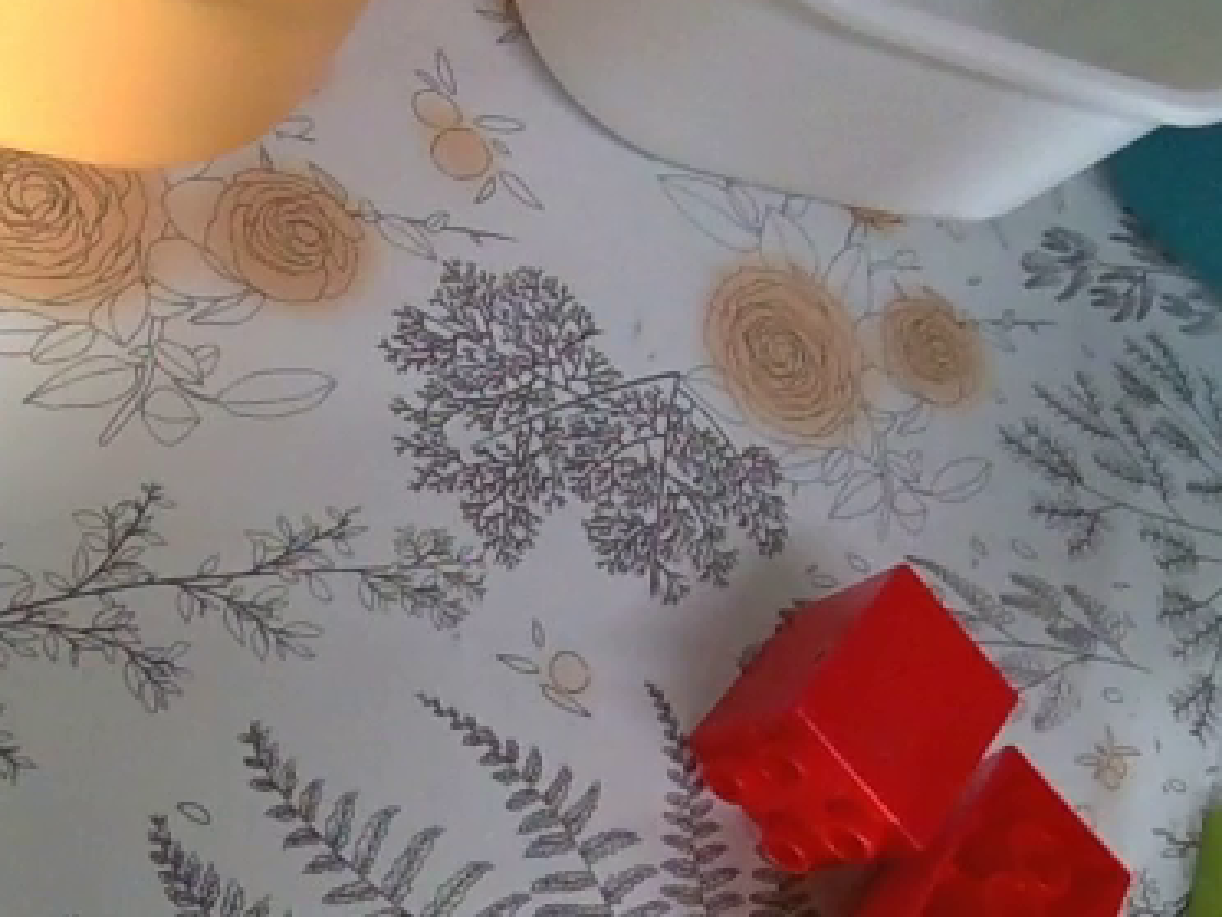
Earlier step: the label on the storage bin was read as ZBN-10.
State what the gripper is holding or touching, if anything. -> Nothing that can be seen.
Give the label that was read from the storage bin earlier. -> The storage bin's label was read as ZBN-10.
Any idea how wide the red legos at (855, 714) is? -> 0.046m
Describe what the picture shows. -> Two red toy bricks lie on a white surface printed with flowers and ferns, with a white container and a yellow-orange object at the top edge.
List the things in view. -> Two red toy bricks, a white container, a yellow-orange rounded object, a floral-patterned surface, and bits of something teal and something green at the right edge.
